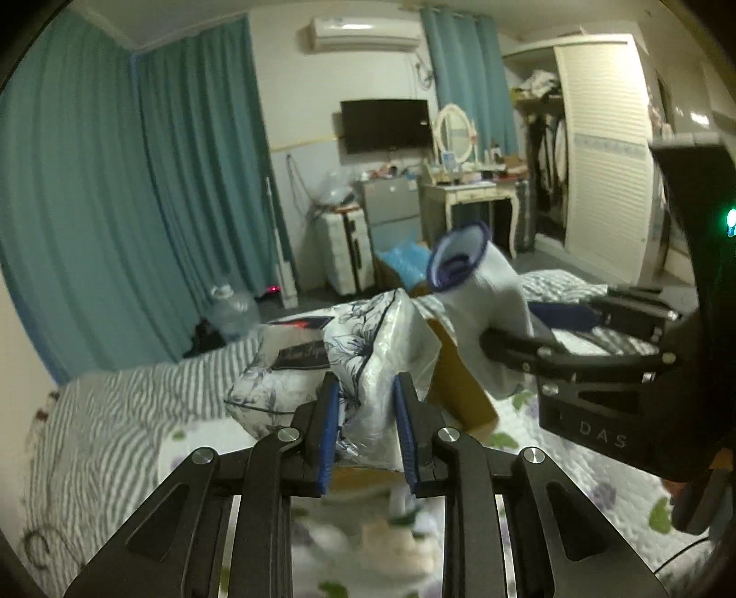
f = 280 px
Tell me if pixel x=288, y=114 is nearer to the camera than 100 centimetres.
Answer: no
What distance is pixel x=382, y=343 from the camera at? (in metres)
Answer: 0.12 metres
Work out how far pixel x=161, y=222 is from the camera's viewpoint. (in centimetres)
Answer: 161 centimetres
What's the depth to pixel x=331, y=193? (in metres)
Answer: 1.75 metres
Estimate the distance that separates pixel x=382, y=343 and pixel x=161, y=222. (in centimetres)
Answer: 222 centimetres
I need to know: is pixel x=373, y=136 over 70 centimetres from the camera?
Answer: yes
